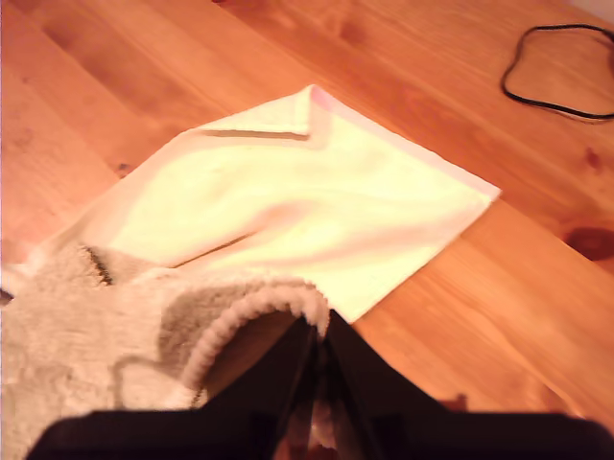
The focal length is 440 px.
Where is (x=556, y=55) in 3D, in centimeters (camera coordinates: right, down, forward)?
(21.6, -15.5, 38.7)

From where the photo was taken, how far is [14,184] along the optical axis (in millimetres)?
349

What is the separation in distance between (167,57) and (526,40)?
0.33 m

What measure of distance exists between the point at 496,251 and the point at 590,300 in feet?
0.21

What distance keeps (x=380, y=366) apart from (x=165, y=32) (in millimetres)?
424

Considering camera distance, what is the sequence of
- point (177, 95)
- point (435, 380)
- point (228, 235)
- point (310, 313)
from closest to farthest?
point (310, 313)
point (435, 380)
point (228, 235)
point (177, 95)

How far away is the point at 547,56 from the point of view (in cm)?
38.7

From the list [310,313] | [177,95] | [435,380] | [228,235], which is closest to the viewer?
[310,313]

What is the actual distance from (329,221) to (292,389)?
23.9 cm

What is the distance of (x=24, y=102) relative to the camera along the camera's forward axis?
0.39m

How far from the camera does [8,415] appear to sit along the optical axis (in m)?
0.26

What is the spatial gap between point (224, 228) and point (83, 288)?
0.331ft

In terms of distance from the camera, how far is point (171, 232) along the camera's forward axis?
323mm

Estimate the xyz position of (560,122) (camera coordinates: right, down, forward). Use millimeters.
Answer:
(200, -87, 355)

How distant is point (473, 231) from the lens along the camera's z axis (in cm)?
31.5

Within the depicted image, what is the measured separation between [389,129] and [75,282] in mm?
261

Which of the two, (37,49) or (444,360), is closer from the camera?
(444,360)

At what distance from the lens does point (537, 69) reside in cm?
38.1

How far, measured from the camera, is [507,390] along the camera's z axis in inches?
10.52

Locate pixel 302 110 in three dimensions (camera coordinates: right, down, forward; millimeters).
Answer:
(-8, -95, 348)

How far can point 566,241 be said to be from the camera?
30.9 cm

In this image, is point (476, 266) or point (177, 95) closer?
point (476, 266)
